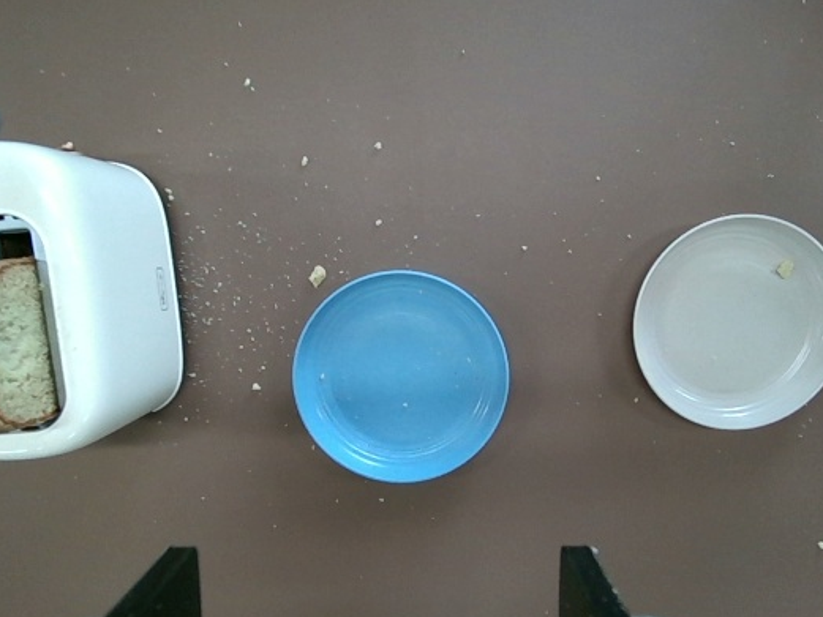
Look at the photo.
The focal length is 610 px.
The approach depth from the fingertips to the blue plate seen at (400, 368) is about 41 cm.
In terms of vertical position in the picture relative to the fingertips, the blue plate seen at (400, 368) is further up.
